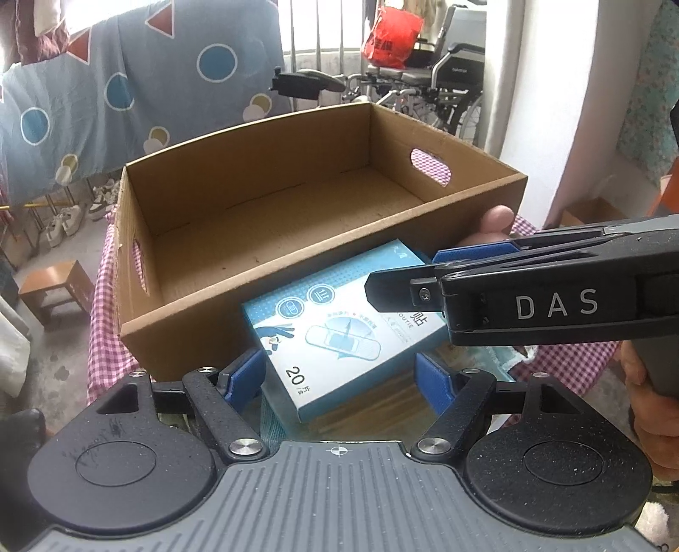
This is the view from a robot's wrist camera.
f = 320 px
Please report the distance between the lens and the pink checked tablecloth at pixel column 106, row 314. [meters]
About 0.264 m.
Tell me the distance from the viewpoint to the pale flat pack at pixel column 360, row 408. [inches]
About 6.2 in.
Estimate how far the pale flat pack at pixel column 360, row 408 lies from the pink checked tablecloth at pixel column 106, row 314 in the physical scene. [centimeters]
About 27.7 cm.
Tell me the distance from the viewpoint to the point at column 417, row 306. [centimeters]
About 11.8 cm.
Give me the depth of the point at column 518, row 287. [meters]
About 0.069 m.
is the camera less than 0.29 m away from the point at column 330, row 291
Yep.
